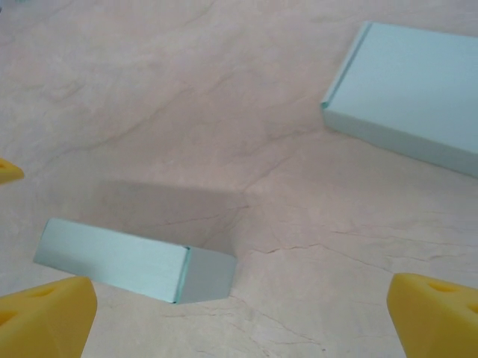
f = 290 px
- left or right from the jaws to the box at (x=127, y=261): Left
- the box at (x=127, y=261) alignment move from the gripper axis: 3.3 inches to the left and 3.2 inches down
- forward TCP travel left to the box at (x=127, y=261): 4.1 inches
